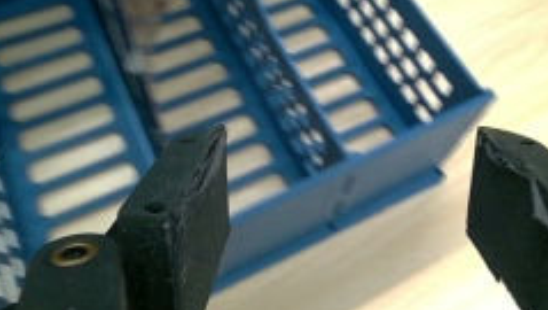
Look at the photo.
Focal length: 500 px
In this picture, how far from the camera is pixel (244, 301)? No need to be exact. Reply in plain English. The camera sees pixel (244, 301) at a depth of 292mm.
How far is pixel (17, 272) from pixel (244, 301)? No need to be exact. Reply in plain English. The direct distance between pixel (17, 272) and pixel (244, 301) works out to 121mm.
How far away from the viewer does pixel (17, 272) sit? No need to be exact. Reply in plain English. The range from the camera to pixel (17, 272) is 269mm.
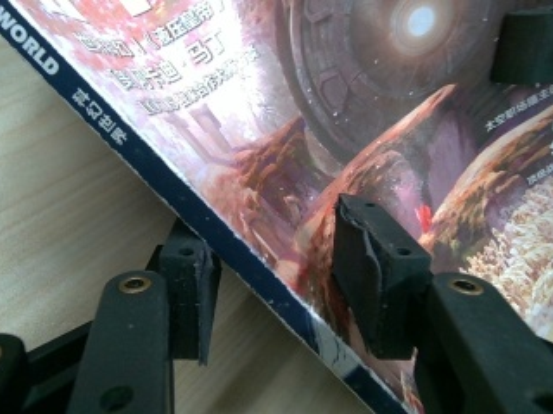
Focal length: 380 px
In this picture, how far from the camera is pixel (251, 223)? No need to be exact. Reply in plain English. The camera sees pixel (251, 223) at a depth of 109mm.
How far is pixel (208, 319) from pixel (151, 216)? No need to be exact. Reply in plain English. The direct distance between pixel (208, 319) and pixel (151, 216) works out to 72mm.
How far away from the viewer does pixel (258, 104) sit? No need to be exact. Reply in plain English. The range from the camera to pixel (258, 104) is 118mm.
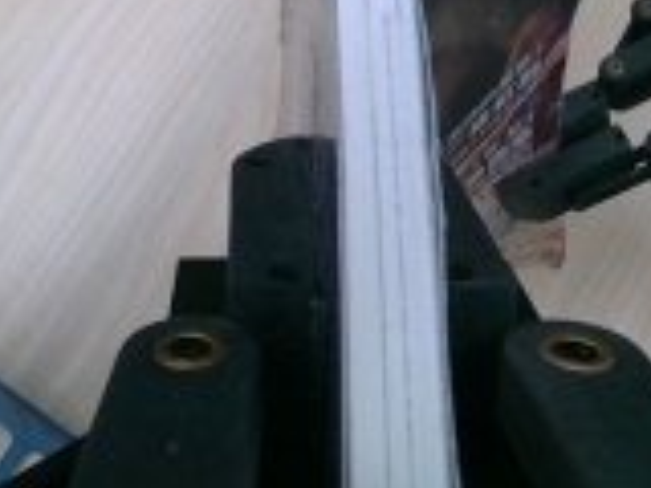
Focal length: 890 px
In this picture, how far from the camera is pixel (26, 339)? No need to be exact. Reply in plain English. The camera sees pixel (26, 339) at a depth of 409mm.
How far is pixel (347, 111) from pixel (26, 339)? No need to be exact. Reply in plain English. The direct distance between pixel (347, 111) and pixel (26, 339) works out to 370mm.
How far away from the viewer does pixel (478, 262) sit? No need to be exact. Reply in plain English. The range from the camera to pixel (478, 262) is 86mm.
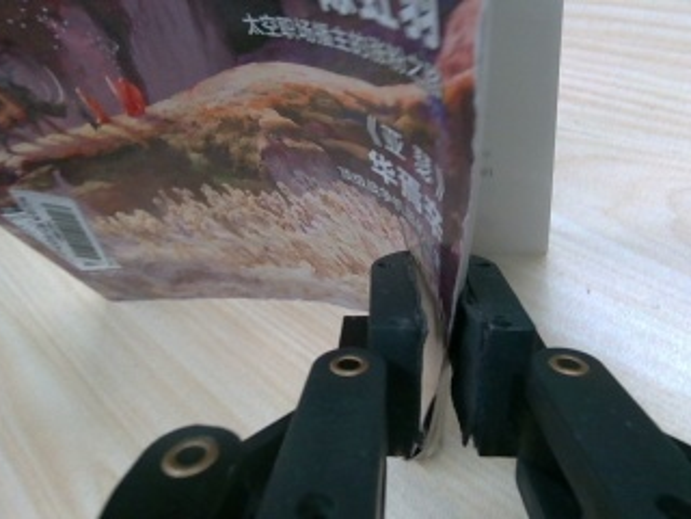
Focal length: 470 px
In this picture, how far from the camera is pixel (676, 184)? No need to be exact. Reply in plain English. The camera sees pixel (676, 184) at a depth of 159mm.
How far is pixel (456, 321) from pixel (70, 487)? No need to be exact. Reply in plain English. The direct distance between pixel (456, 321) and pixel (70, 487) works out to 158mm.
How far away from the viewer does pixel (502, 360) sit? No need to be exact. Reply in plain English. The range from the camera to pixel (502, 360) is 72mm.
